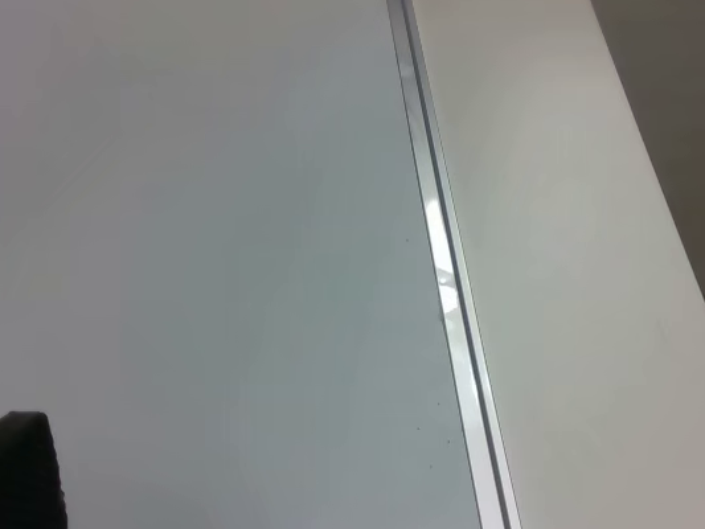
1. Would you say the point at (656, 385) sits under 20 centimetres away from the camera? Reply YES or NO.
NO
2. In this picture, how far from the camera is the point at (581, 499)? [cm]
36.3 centimetres
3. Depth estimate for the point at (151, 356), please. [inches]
15.6 inches
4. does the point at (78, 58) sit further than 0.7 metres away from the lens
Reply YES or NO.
NO
